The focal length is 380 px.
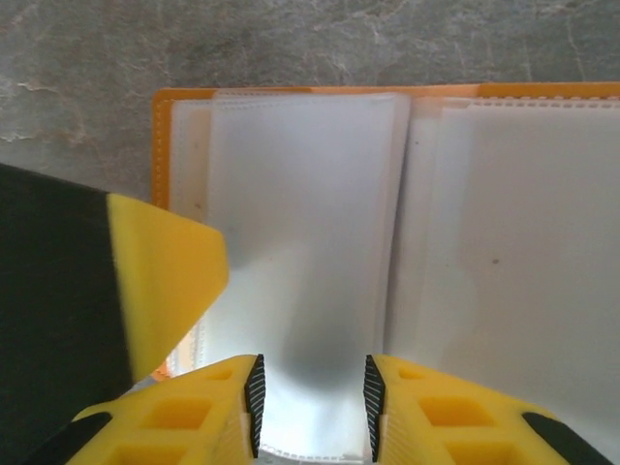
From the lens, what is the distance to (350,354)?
95 millimetres

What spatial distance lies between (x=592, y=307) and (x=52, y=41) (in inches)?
7.69

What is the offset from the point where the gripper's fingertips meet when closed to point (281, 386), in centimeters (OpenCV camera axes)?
(-0.9, 0.7, 0.8)

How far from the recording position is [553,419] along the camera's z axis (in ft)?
0.198

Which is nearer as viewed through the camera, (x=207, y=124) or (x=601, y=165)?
(x=601, y=165)

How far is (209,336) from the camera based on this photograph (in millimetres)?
116

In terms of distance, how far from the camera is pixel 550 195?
0.084m

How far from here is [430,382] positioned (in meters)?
0.074

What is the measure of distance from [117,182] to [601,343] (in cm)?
15.8

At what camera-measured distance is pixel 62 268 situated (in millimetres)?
63

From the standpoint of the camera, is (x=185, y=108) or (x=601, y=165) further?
(x=185, y=108)

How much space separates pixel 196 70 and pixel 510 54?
0.090 meters

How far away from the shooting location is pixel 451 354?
0.096 m

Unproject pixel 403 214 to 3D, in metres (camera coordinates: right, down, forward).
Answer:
(0.021, -0.004, 0.090)

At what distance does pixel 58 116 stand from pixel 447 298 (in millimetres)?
159

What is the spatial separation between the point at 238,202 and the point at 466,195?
2.33 inches

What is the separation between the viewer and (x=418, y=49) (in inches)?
3.69

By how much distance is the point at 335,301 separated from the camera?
95 mm

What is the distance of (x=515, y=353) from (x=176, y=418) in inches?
3.08

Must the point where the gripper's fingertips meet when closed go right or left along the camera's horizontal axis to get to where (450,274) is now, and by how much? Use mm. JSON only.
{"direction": "right", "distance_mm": 33}

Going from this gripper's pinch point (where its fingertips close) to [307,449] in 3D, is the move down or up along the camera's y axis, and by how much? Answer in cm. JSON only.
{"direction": "down", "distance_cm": 2.2}

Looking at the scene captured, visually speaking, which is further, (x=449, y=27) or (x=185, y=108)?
(x=185, y=108)

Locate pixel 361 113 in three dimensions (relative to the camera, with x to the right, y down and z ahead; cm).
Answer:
(1.1, -2.7, 8.7)

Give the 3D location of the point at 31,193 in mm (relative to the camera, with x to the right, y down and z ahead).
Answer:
(-46, -6, 61)

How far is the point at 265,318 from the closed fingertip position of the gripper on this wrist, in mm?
21
